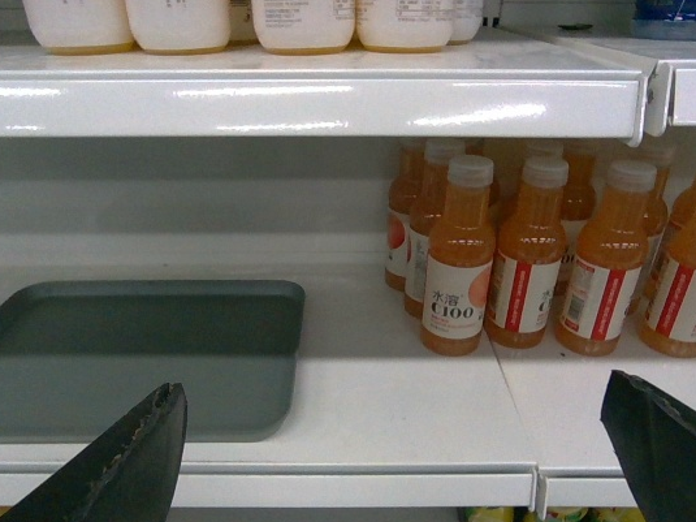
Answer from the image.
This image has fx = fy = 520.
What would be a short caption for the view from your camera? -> Bottled drinks and an empty tray on a shelf
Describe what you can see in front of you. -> Between two dark gripper fingers, I see white store shelves with a grey-green tray on the left, a group of orange drink bottles with white caps on the right, and the bottoms of white containers on the shelf above.
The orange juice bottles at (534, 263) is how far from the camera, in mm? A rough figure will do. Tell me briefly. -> I'd say 487 mm.
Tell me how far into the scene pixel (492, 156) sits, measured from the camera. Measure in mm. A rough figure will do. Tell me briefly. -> 512 mm or so.
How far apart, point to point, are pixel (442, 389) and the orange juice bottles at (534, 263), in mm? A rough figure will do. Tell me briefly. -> Looks like 146 mm.
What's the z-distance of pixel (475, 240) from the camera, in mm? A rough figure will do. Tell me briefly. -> Somewhere near 488 mm.
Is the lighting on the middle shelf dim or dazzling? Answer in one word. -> Dim
